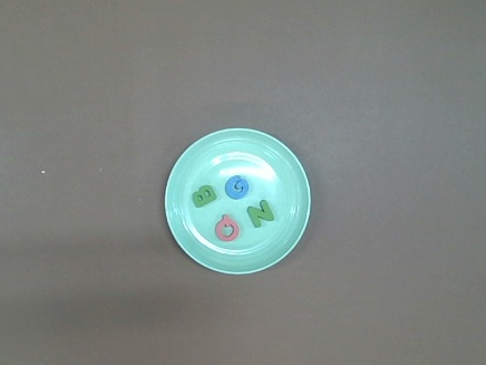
**Question:** Give the depth of the mint green plate at pixel (x=237, y=193) relative to the camera. [m] Format: JSON
**Answer:** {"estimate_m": 0.602}

**Question:** What is the distance between the camera and the small green letter at pixel (x=258, y=213), in m? Format: JSON
**Answer:** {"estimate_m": 0.605}

**Question:** Estimate the real-world distance between the mint green plate at pixel (x=237, y=193) and the small green letter at pixel (x=258, y=213). [m] Format: JSON
**Answer:** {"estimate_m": 0.040}

**Question:** how wide would u say the mint green plate at pixel (x=237, y=193) is
[m] Format: JSON
**Answer:** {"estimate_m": 0.196}

